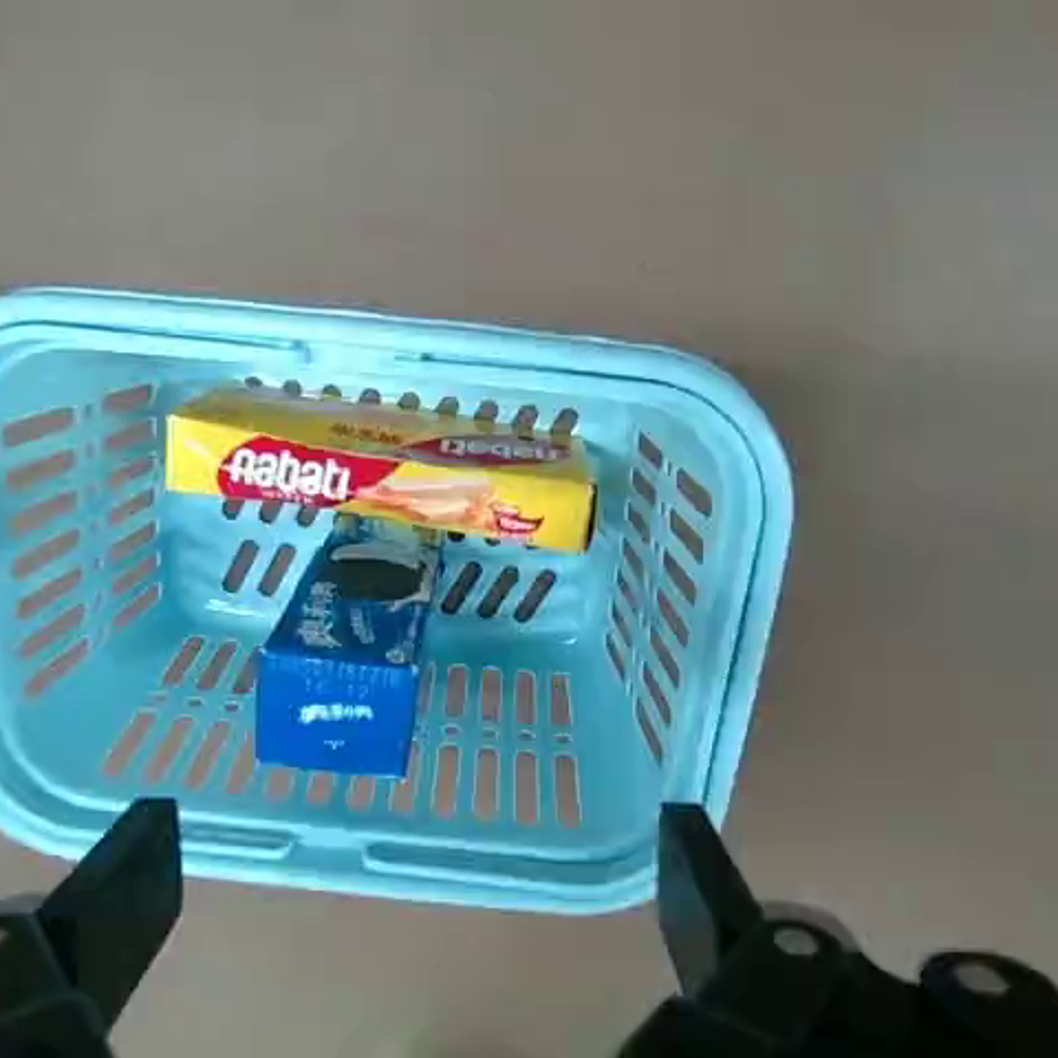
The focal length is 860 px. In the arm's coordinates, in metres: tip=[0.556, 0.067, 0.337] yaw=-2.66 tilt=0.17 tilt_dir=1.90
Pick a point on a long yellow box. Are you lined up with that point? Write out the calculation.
Long yellow box: at (424, 468)
Where the gripper would land: (473, 495)
Error right in the image ≈ -0.023 m
Error up in the image ≈ 0.012 m
Image right, in the arm's axes = (cos(yaw), sin(yaw)) = (cos(-2.66), sin(-2.66)) = (-0.886, -0.463)
Image up, in the arm's axes = (-sin(yaw), cos(yaw)) = (0.463, -0.886)
Move = error right × image right + error up × image up = -0.023 × (-0.886, -0.463) + 0.012 × (0.463, -0.886) = (0.026, 0.000) m
Goal = tip + move = (0.556, 0.067) + (0.026, 0.000) = (0.582, 0.067) m
Distance to move = √(0.026² + 0.000²) = 0.026 m
Lined up (within 0.02 m)? 0.026 ≥ 0.02, so no
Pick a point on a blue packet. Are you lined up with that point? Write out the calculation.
Blue packet: at (340, 666)
Where the gripper would land: (473, 495)
Error right in the image ≈ -0.050 m
Error up in the image ≈ -0.050 m
Image right, in the arm's axes = (cos(yaw), sin(yaw)) = (cos(-2.66), sin(-2.66)) = (-0.886, -0.463)
Image up, in the arm's axes = (-sin(yaw), cos(yaw)) = (0.463, -0.886)
Move = error right × image right + error up × image up = -0.050 × (-0.886, -0.463) + (-0.050) × (0.463, -0.886) = (0.021, 0.067) m
Goal = tip + move = (0.556, 0.067) + (0.021, 0.067) = (0.577, 0.134) m
Distance to move = √(0.021² + 0.067²) = 0.070 m
Lined up (within 0.02 m)? 0.070 ≥ 0.02, so no
